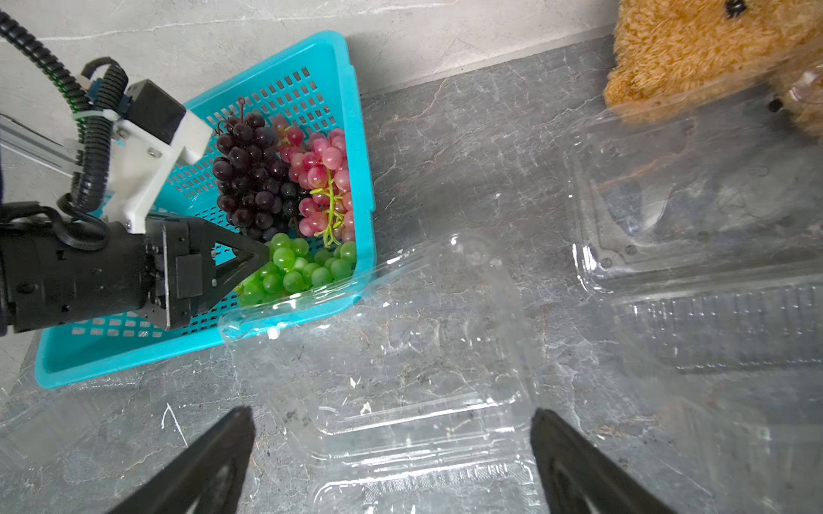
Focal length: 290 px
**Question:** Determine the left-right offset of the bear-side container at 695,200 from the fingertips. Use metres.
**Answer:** Right 0.243 m

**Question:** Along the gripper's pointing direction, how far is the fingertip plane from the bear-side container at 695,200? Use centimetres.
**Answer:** 17.0 cm

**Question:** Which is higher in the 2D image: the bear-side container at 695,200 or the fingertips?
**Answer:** The bear-side container at 695,200

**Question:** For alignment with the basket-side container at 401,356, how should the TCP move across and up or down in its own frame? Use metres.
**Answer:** Right 0.003 m, down 0.111 m

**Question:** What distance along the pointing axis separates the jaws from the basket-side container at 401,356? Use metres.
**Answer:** 0.142 m

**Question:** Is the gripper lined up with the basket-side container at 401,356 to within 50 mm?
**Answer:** No

